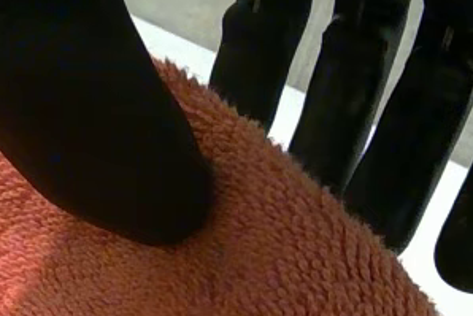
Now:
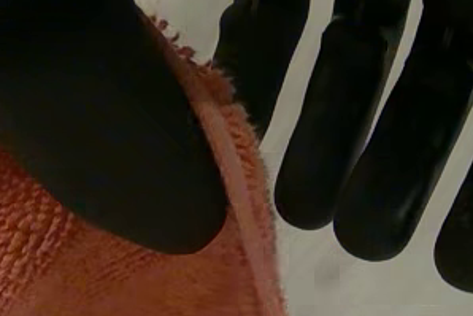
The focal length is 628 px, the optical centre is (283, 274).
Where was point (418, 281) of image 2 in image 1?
out of view
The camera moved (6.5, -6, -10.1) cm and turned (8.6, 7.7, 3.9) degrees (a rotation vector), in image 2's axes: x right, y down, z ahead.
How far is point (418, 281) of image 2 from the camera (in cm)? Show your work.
Match in image 1: out of view, so can't triangulate
Depth ≈ 64.8 cm
